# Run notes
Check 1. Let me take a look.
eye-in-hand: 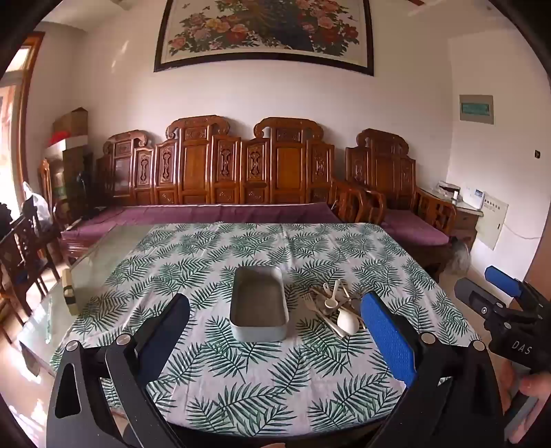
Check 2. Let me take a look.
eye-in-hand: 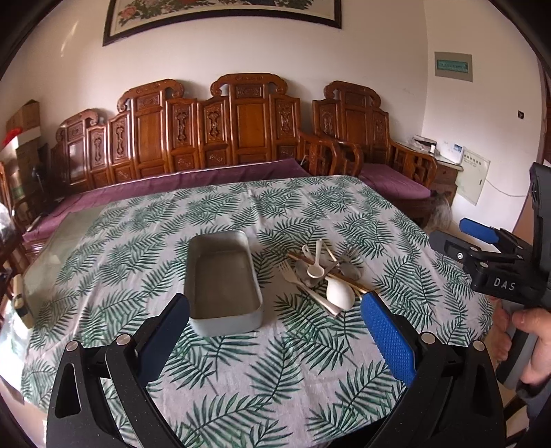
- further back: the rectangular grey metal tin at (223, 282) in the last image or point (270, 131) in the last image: Point (270, 131) in the last image
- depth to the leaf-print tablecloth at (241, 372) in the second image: 25.6 cm
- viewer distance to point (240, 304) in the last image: 35.5 cm
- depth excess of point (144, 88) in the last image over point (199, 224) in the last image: 42.8 cm
